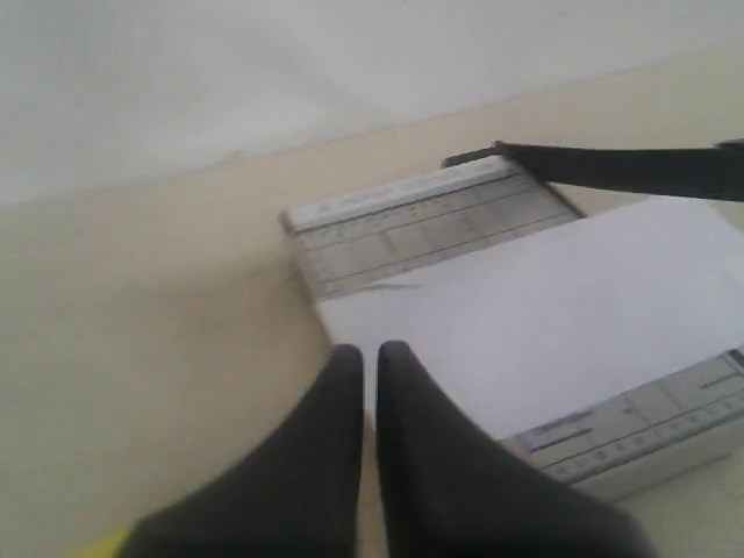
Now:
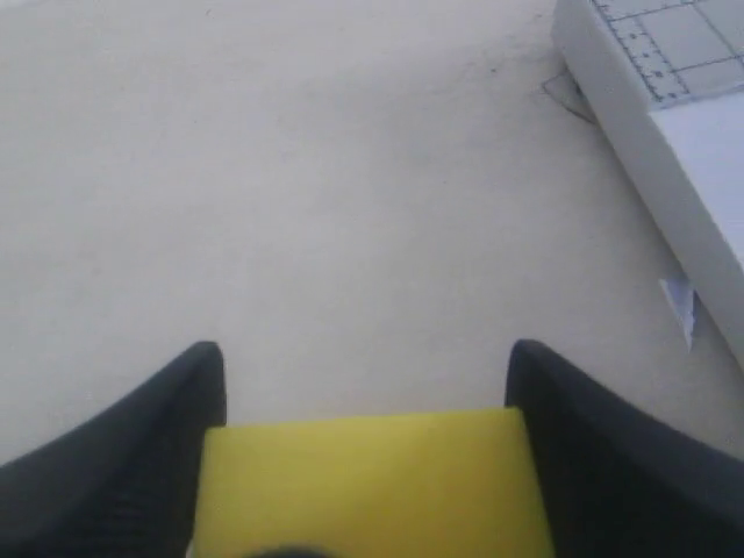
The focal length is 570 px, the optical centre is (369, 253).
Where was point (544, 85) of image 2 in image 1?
[287, 279]
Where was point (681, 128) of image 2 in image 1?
[331, 311]
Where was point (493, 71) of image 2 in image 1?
[258, 270]
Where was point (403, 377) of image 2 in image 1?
[173, 468]
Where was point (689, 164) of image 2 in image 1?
[331, 330]
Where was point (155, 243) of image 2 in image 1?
[2, 392]
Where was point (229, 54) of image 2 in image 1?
[74, 253]
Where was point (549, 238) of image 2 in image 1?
[276, 375]
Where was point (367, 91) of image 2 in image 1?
[173, 281]
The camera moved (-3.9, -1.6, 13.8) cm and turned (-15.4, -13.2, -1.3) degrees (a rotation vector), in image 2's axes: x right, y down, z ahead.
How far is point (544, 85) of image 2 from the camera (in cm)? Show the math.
Match in image 1: (287, 279)
Lens distortion: small
Without the rotation = (287, 279) rotated by (15.4, 13.2, 1.3) degrees = (421, 123)
Shift in x = 421 - 544 = -123 px
Pixels from centre = 421 - 369 = 52 px
Depth = (focal length * move right - pixels from centre * move ahead) / shift = (570 * (-3.9) - 52 * 13.8) / (-123) = (-2223 - 717.6) / (-123) = -2940.6 / (-123) = 23.9 cm
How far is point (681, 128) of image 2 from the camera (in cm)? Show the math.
Match in image 1: (331, 311)
Lens distortion: small
Without the rotation = (331, 311) rotated by (15.4, 13.2, 1.3) degrees = (465, 156)
Shift in x = 465 - 681 = -216 px
Pixels from centre = 465 - 369 = 96 px
Depth = (focal length * move right - pixels from centre * move ahead) / shift = (570 * (-3.9) - 96 * 13.8) / (-216) = (-2223 - 1324.8) / (-216) = -3547.8 / (-216) = 16.4 cm
